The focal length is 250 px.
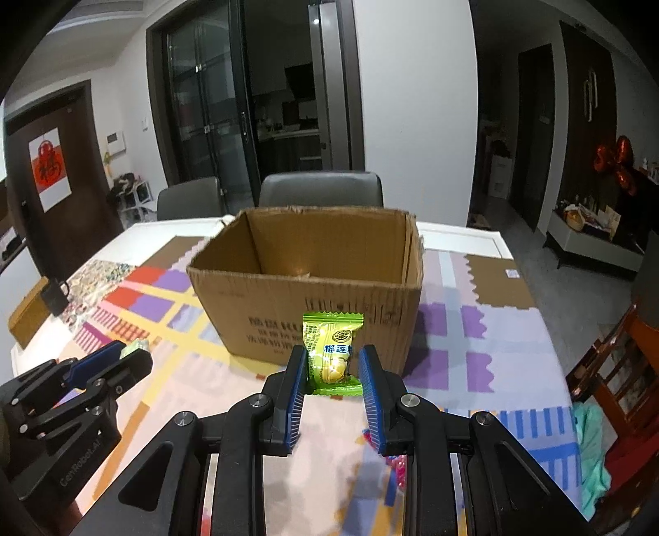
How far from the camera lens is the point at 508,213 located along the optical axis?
238.3 cm

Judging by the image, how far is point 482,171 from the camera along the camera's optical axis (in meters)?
2.73

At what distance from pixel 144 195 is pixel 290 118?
2.43 meters

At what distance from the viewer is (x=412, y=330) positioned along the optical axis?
222 mm

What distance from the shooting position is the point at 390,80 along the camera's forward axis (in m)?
0.92

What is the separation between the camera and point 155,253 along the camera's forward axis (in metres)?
0.62

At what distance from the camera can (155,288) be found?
1.557ft

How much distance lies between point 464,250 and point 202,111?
1854mm

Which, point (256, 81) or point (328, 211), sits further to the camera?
point (256, 81)

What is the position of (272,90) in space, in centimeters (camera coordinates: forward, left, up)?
(275.9, 85.5, 272.6)

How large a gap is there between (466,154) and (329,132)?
0.84 m

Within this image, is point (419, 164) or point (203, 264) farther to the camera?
point (419, 164)

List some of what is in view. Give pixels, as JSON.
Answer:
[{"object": "red wooden chair", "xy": [618, 379]}]

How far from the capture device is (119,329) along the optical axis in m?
0.38

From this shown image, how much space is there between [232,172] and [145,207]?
873 millimetres

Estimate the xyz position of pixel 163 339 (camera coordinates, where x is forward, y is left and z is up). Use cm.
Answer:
(35.5, 28.8, -9.5)

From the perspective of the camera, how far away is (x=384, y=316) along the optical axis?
8.18 inches

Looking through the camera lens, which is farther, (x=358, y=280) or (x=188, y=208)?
(x=188, y=208)
